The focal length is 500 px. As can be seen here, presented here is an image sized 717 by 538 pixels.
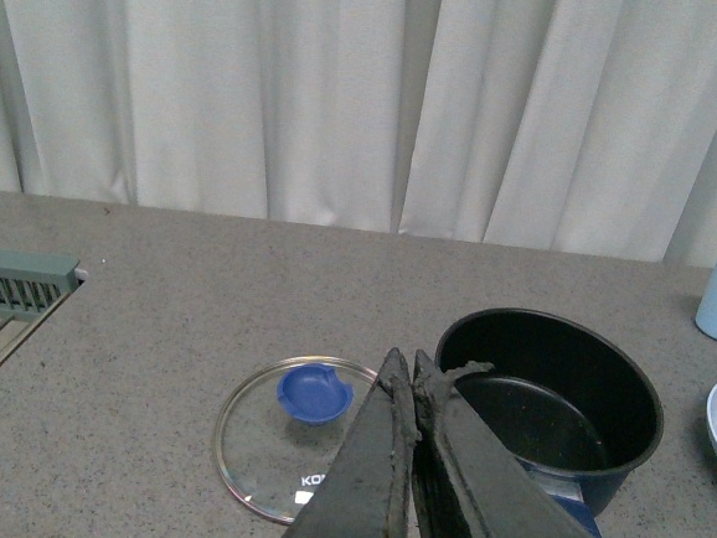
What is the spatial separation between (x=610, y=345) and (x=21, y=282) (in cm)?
65.7

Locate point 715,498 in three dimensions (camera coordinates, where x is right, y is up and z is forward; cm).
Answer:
(28.8, -18.6, 39.6)

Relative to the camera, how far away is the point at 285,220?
742mm

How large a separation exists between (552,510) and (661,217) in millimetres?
754

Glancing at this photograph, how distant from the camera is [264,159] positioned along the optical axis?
0.688 m

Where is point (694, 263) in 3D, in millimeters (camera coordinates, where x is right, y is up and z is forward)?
(500, 8, 736)

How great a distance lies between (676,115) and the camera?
604 mm

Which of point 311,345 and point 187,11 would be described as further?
point 187,11

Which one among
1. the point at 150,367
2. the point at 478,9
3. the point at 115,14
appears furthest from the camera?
the point at 115,14

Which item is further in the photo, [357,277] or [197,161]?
[197,161]

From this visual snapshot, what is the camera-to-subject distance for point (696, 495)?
398 mm

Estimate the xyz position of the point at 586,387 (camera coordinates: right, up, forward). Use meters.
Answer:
(0.203, -0.106, 0.439)

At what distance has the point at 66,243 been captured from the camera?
64.4cm

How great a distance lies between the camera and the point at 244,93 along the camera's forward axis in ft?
2.092

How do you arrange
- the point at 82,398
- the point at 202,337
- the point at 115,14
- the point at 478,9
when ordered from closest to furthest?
the point at 82,398, the point at 202,337, the point at 478,9, the point at 115,14

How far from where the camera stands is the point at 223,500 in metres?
0.360

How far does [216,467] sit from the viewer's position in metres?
0.382

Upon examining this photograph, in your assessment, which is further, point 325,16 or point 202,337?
point 325,16

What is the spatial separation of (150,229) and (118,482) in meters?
0.403

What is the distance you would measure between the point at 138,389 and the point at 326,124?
0.399 m

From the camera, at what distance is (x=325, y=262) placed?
2.135 feet

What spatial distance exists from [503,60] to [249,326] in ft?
1.423

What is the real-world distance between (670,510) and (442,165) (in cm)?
44.8
